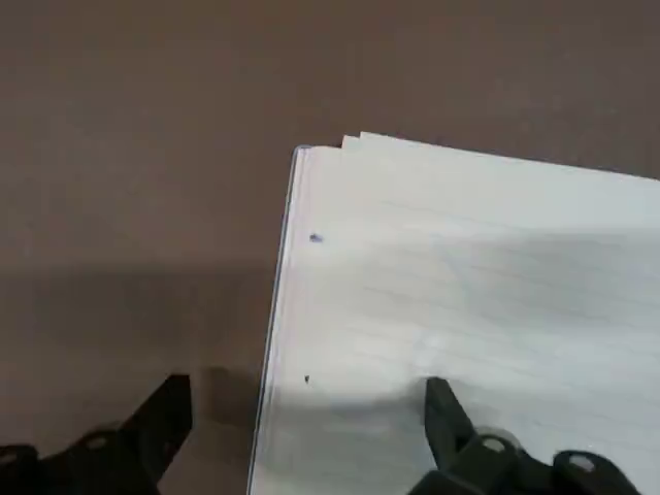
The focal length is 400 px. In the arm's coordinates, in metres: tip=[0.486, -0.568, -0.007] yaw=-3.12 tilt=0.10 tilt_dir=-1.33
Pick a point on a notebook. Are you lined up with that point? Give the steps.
Notebook: at (498, 275)
Spot straight below the gripper: (310, 382)
Error right in the image ~ 0.068 m
Error up in the image ~ 0.043 m
Image right, in the arm's axes = (cos(yaw), sin(yaw)) = (cos(-3.12), sin(-3.12)) = (-1.000, -0.022)
Image up, in the arm's axes = (-sin(yaw), cos(yaw)) = (0.022, -1.000)
Move = error right * image right + error up * image up = 0.068 * (-1.000, -0.022) + 0.043 * (0.022, -1.000) = (-0.067, -0.044) m
Goal = tip + move = (0.486, -0.568) + (-0.067, -0.044) = (0.419, -0.612) m
Length of the move = sqrt((-0.067)**2 + (-0.044)**2) = 0.080 m
Lined up (within 0.02 m)? 0.080 >= 0.02, so no
